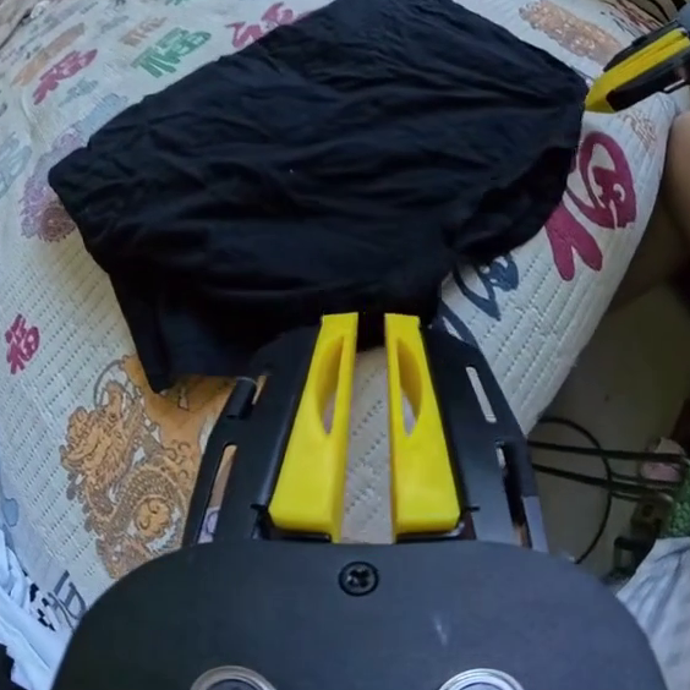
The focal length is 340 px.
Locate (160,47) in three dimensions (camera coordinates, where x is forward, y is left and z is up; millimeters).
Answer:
(277, 231, 347)

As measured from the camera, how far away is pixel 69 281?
0.717 feet

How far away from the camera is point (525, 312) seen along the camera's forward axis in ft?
0.657

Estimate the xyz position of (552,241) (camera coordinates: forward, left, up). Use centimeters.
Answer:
(20.9, -14.8, 7.1)

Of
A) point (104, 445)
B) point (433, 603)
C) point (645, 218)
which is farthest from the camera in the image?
point (645, 218)

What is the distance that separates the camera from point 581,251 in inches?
8.32

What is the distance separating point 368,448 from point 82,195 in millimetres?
269

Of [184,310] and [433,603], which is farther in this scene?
[184,310]

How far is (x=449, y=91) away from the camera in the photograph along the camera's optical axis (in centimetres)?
22.1

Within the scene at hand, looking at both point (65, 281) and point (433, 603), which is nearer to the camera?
point (433, 603)

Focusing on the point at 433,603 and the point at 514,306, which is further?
the point at 514,306

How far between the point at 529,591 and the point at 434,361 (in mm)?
66

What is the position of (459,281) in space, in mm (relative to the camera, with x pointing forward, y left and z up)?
(202, -71, 38)

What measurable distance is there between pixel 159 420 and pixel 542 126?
0.360 m

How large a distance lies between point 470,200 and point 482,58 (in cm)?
17.6

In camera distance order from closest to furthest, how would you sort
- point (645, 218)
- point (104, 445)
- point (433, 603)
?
1. point (433, 603)
2. point (104, 445)
3. point (645, 218)

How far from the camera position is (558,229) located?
210 mm

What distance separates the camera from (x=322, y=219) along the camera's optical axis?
208 millimetres

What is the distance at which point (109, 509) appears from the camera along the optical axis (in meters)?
0.182

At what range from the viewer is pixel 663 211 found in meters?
0.288

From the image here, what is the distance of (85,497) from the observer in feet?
0.610

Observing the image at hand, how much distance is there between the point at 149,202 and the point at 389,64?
22.1 centimetres

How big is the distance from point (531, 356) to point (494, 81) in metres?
0.241
